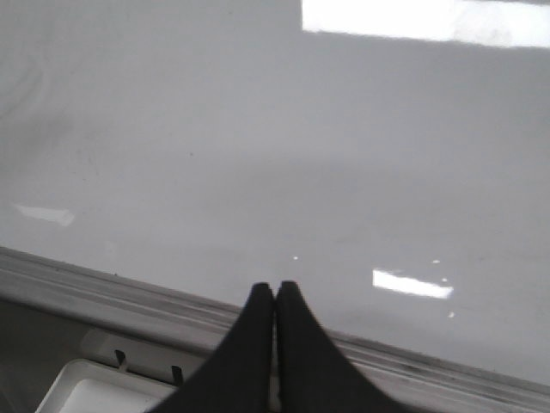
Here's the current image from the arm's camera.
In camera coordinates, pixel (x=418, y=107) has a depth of 6.2 inches.
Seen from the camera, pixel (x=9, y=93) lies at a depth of 7.3 inches.
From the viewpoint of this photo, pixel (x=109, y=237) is 6.8 inches away.
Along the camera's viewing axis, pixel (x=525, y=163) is 5.9 inches out.
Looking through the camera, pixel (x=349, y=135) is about 6.3 inches away.
